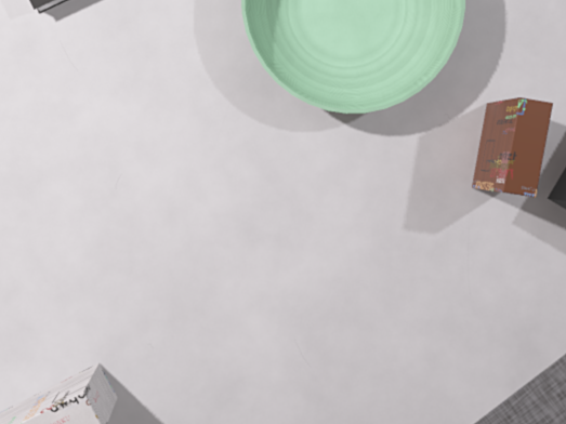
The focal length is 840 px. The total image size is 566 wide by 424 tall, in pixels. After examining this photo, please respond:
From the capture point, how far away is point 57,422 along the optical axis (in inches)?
25.26

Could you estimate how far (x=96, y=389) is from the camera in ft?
2.229

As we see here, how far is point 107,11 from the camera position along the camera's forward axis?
2.321 ft

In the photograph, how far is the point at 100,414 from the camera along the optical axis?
2.146 feet

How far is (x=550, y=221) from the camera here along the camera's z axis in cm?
75.2

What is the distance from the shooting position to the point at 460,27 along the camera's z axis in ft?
2.269

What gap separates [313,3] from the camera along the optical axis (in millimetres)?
717

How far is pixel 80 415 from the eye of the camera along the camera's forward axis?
64.3 cm

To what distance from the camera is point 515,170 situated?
26.09 inches
